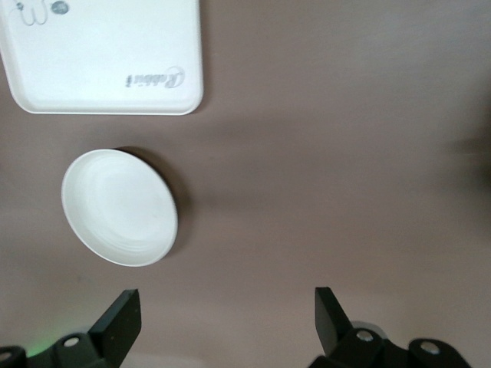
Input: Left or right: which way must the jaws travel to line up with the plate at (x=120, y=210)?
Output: It's left for the plate at (x=120, y=210).
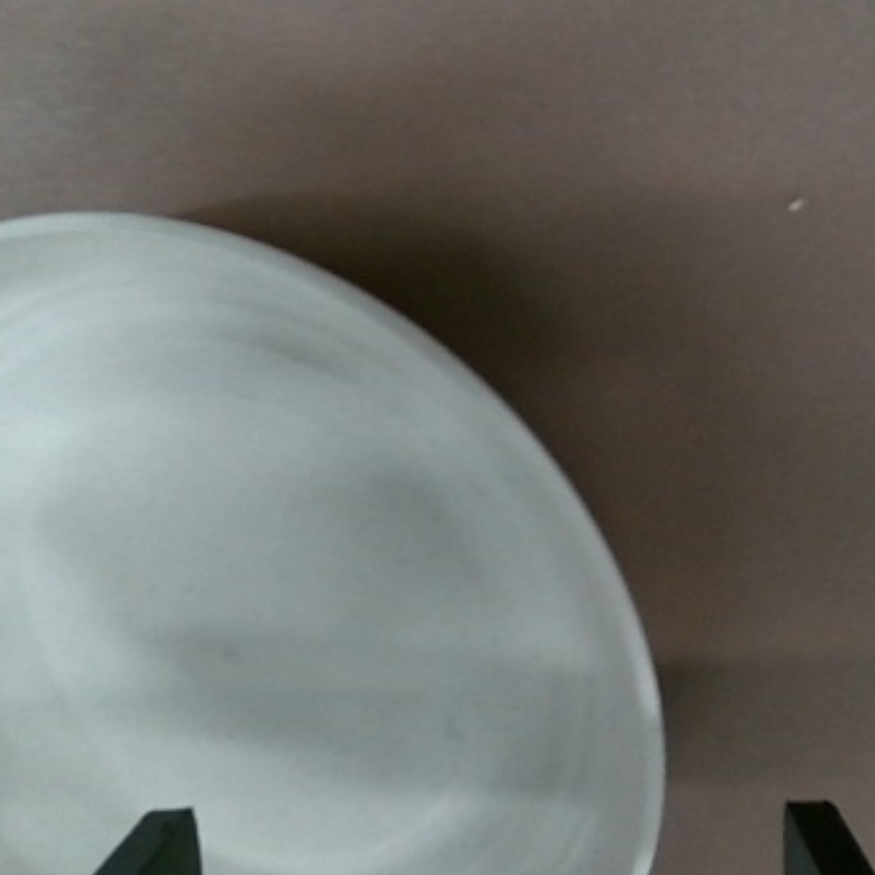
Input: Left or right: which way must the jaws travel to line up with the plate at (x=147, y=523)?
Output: It's left for the plate at (x=147, y=523).
